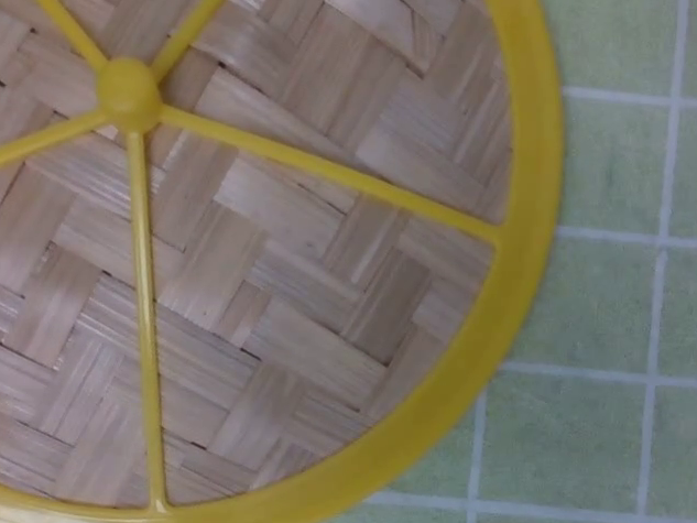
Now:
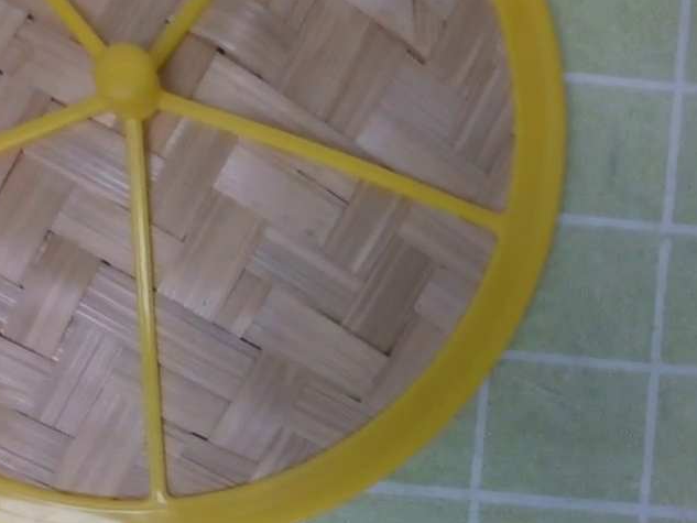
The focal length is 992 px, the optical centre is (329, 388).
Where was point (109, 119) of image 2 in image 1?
[111, 132]
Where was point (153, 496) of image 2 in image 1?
[152, 505]
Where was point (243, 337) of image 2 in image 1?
[243, 347]
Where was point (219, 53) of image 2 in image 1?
[220, 67]
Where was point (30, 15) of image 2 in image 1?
[33, 29]
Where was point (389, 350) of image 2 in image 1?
[387, 361]
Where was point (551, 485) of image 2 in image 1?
[548, 495]
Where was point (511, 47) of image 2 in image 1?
[509, 62]
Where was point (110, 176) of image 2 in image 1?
[112, 188]
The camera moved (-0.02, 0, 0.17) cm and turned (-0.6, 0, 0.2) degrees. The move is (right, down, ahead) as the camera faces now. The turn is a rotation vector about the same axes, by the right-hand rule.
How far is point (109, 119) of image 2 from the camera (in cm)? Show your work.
Match in image 1: (111, 132)
Lens distortion: small
Without the rotation = (111, 132) rotated by (0.6, 0, -0.2) degrees = (109, 122)
Parallax in y = 122 − 119 = 3 px, too small to triangulate
Depth by eye ≈ 23.0 cm
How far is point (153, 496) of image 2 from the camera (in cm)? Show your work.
Match in image 1: (152, 505)
Lens distortion: small
Without the rotation = (152, 505) rotated by (0.6, 0, -0.2) degrees = (153, 495)
Parallax in y = 495 − 496 = -1 px, too small to triangulate
Depth by eye ≈ 24.2 cm
